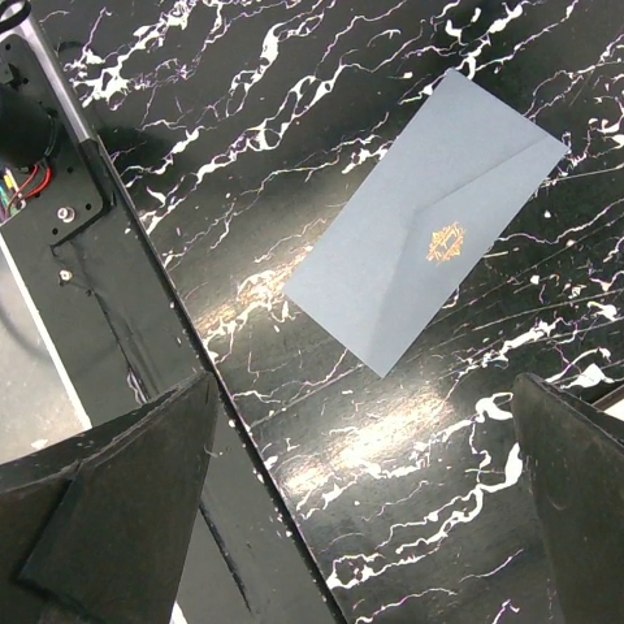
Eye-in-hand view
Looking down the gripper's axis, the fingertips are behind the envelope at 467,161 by 0.256 meters.
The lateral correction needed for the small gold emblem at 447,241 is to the right.
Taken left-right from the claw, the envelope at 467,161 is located 0.076 meters right.
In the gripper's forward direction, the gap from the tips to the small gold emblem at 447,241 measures 0.211 meters.
